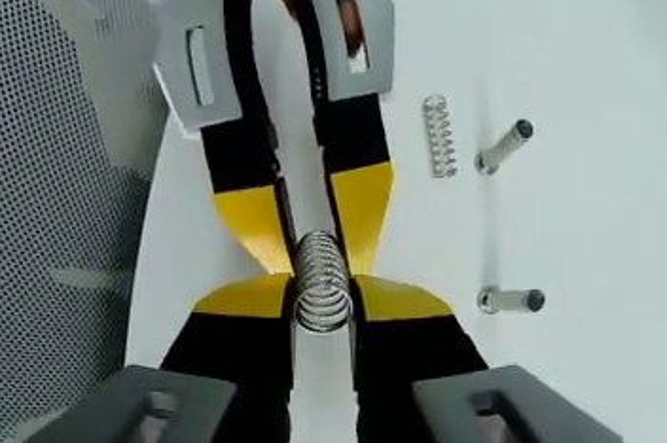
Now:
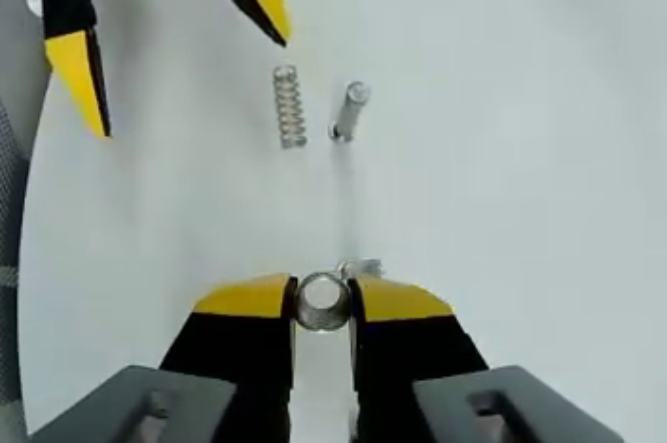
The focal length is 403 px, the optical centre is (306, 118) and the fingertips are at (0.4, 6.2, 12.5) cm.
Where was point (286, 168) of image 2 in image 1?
[436, 197]
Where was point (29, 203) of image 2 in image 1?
[152, 217]
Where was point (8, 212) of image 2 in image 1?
[122, 222]
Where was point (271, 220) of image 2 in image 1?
[422, 248]
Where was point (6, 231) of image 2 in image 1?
[119, 239]
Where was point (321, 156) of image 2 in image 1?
[469, 186]
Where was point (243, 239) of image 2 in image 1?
[393, 264]
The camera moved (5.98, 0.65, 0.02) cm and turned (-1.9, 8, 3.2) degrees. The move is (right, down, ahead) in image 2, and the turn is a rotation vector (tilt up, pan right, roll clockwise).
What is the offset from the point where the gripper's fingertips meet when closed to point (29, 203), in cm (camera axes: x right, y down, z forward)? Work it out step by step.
Same point in image 1: (152, 217)
Lens distortion: too large to triangulate
Estimated depth ~ 21.4 cm
Right of the camera ~ -18.2 cm
Down from the camera ~ 5.6 cm
From the fingertips = (right, down, depth) - fingertips = (-18.2, 5.6, 21.4) - (0.4, 6.2, 12.5) = (-18.6, -0.6, 8.9) cm
Between the fingers? no
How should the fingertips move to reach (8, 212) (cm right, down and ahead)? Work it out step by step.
Same point in image 1: (122, 222)
Lens distortion: too large to triangulate
Estimated depth ~ 22.6 cm
Right of the camera ~ -21.6 cm
Down from the camera ~ 6.8 cm
From the fingertips = (right, down, depth) - fingertips = (-21.6, 6.8, 22.6) - (0.4, 6.2, 12.5) = (-22.0, 0.6, 10.1) cm
Between the fingers? no
